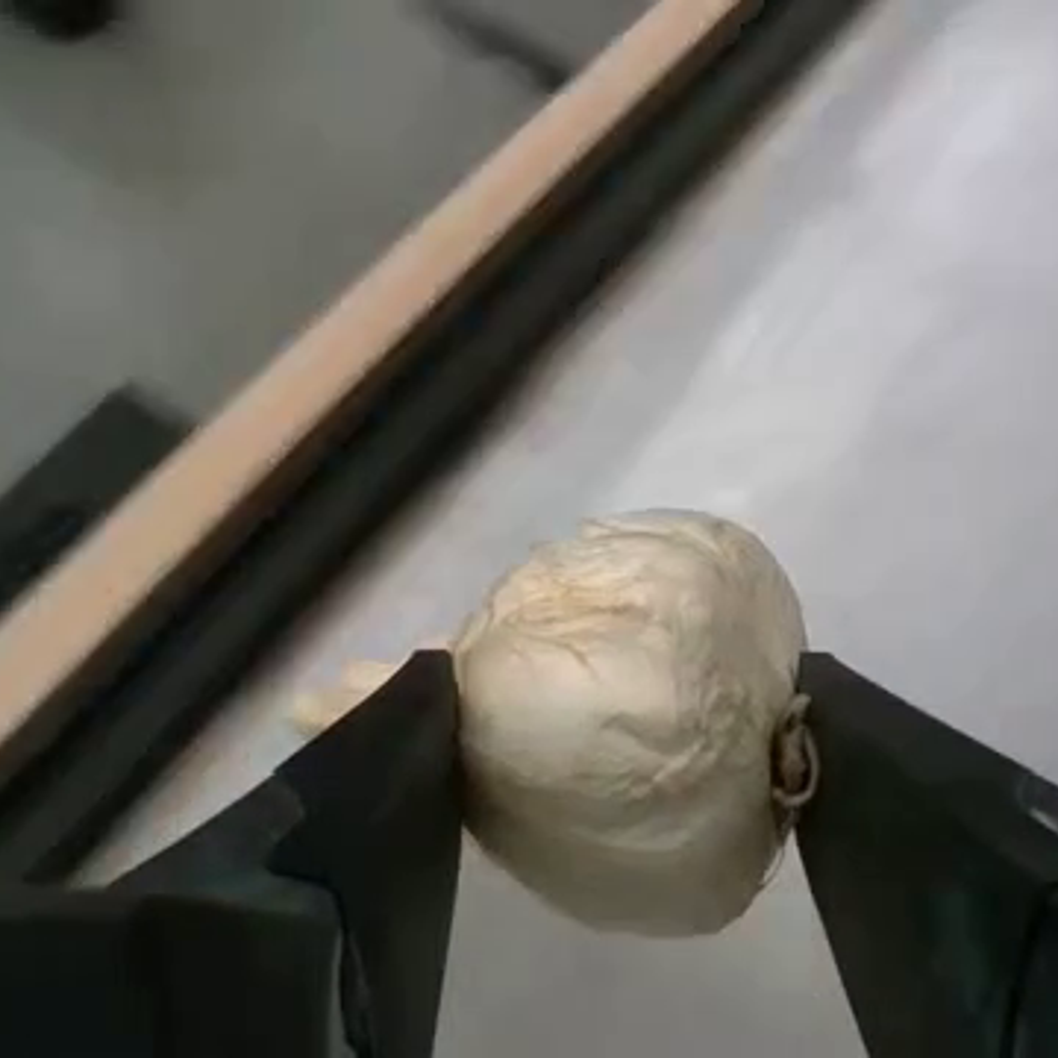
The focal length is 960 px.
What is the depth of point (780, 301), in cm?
22.1
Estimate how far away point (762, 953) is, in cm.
16.5
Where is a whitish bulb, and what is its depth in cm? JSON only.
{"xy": [630, 645], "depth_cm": 9.6}
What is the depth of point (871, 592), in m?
0.193
